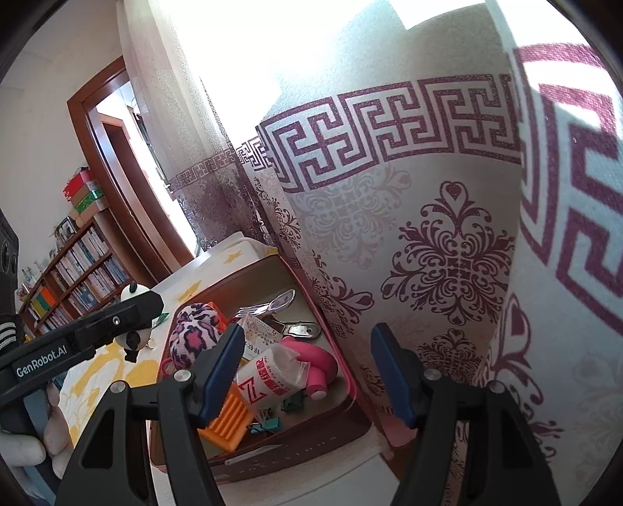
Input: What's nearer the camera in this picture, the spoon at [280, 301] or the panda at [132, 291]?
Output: The panda is closer to the camera.
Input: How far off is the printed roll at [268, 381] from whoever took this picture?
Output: The printed roll at [268, 381] sits about 5.6 inches away.
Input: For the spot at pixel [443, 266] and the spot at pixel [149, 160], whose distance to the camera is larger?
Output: The more distant is the spot at pixel [149, 160].
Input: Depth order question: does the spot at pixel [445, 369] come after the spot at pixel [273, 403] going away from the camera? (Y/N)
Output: Y
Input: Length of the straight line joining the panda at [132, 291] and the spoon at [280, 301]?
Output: They're about 5.5 inches apart.
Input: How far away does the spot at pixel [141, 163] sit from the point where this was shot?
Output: Roughly 84.1 inches.
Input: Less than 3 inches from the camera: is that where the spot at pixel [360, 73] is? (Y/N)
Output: N
